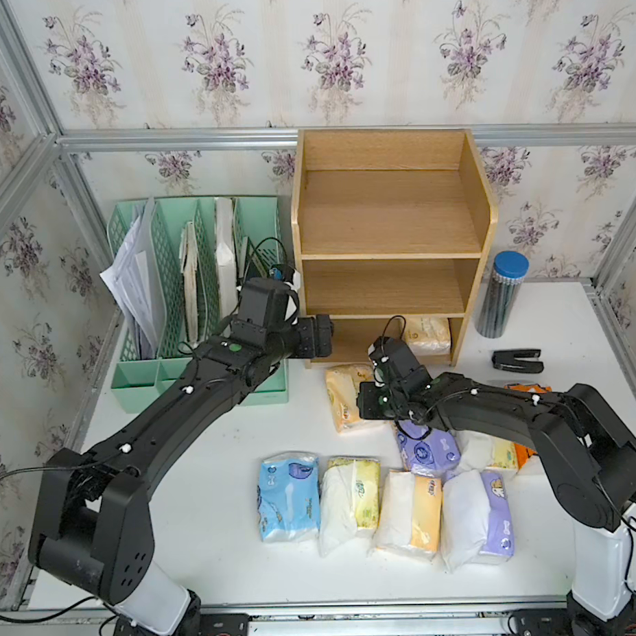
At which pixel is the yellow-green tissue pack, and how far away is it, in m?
(348, 484), 0.848 m
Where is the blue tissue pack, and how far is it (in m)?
(287, 476), 0.861 m
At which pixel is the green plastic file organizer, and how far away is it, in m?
(181, 265), 0.961 m
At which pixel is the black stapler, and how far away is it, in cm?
(516, 359), 106.4 cm
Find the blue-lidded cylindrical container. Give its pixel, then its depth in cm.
(510, 269), 99.0 cm
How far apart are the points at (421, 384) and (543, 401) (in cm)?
23.2
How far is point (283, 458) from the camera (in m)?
0.904
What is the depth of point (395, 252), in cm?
83.4
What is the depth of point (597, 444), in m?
0.557
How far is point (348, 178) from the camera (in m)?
0.964
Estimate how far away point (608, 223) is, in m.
1.155
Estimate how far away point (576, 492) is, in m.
0.517
